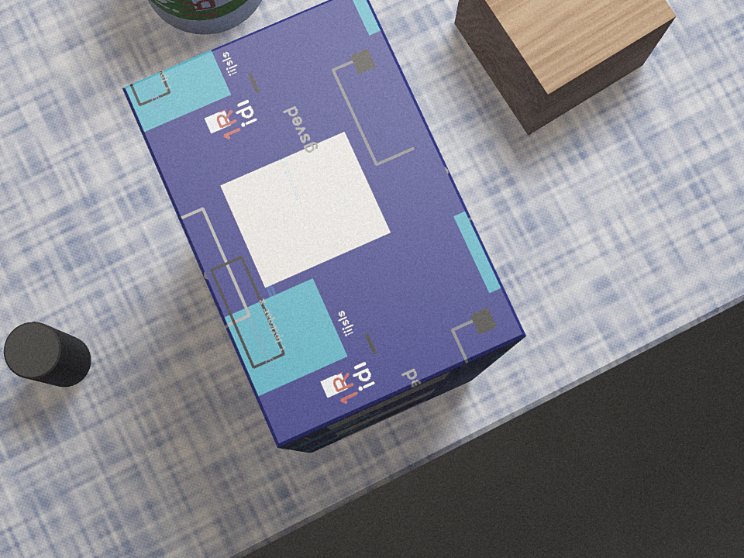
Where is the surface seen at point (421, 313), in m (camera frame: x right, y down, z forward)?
(0.011, 0.008, 0.282)

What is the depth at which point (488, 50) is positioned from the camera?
1.429 feet

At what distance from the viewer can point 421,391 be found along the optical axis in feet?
1.088

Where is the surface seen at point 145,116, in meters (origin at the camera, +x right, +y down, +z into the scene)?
(-0.054, -0.038, 0.289)

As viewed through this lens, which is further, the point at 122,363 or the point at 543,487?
the point at 543,487

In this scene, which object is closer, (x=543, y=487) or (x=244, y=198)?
(x=244, y=198)

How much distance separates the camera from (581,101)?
0.449m

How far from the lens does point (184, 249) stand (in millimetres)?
444

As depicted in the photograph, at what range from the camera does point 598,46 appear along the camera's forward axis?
0.403m

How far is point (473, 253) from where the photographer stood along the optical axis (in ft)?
0.932

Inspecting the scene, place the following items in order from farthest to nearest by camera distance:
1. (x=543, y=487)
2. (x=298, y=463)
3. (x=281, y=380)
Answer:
(x=543, y=487), (x=298, y=463), (x=281, y=380)

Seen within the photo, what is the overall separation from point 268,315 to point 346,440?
6.33 inches

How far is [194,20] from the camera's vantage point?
442 mm

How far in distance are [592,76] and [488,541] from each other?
780 millimetres

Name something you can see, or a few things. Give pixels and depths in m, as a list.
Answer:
- box (325, 223): 0.285 m

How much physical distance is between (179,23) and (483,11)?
4.50 inches

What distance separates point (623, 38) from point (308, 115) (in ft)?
0.512

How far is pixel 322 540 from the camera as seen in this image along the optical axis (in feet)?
3.708
